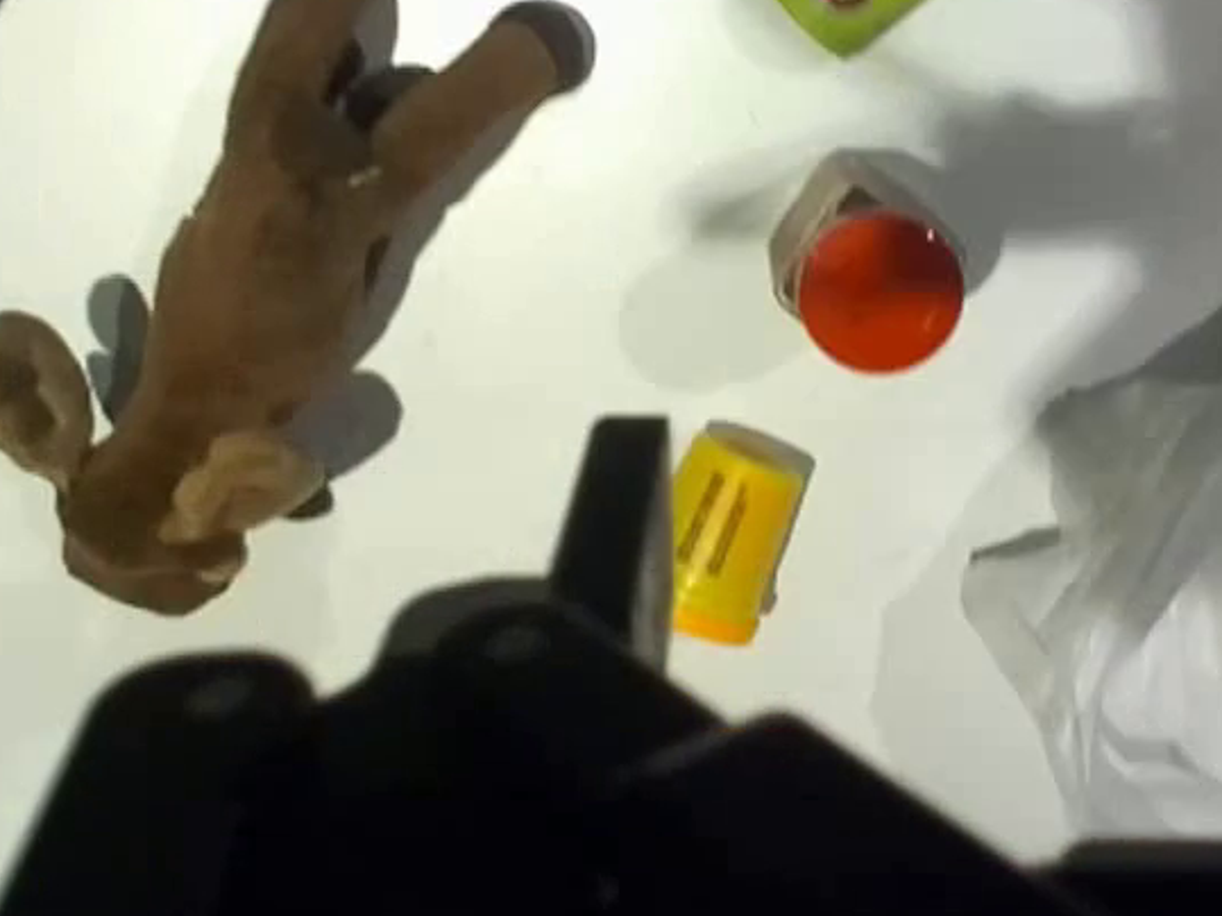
Input: What width must the gripper clear to close on the red lid at column 876, row 298?
Output: about 4.3 cm
Input: the depth at the red lid at column 876, row 298?
Output: about 43.7 cm
Input: Tell me the distance from the viewpoint to the brown plush moose.
Output: about 45.2 cm
